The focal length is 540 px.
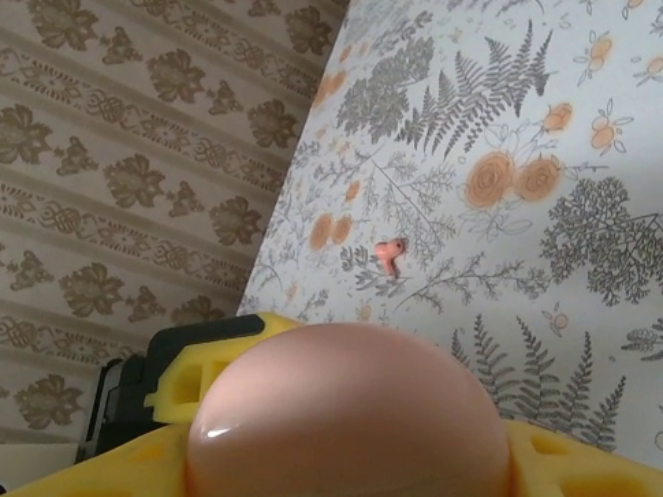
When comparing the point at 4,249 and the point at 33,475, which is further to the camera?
the point at 4,249

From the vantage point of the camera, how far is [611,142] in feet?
0.91

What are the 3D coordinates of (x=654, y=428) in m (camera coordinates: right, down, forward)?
(0.132, 0.074, 0.215)

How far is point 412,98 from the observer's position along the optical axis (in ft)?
1.54

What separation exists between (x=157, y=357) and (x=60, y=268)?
54.5 centimetres

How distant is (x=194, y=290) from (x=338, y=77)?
0.33 m

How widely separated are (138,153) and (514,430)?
2.125 feet

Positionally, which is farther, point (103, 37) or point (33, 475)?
point (103, 37)

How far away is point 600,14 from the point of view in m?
0.32

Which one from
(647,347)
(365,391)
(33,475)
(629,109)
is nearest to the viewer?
(365,391)

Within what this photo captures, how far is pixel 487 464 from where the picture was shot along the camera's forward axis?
0.07m

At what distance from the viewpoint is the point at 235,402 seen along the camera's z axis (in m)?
0.08

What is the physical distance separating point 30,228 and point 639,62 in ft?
2.01

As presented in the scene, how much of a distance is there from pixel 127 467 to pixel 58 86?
0.64 meters

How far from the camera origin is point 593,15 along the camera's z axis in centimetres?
31.9

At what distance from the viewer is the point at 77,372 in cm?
64.6

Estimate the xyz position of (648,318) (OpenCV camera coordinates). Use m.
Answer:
(0.140, 0.031, 0.232)

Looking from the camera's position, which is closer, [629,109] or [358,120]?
[629,109]

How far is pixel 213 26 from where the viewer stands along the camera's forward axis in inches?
26.93

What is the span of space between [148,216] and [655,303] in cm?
57.8

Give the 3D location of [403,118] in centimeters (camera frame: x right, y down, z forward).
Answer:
(6.4, -11.5, 47.1)

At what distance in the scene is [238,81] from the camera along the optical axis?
27.73 inches

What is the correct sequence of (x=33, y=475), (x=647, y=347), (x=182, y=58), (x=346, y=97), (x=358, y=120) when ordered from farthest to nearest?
(x=182, y=58)
(x=346, y=97)
(x=358, y=120)
(x=647, y=347)
(x=33, y=475)
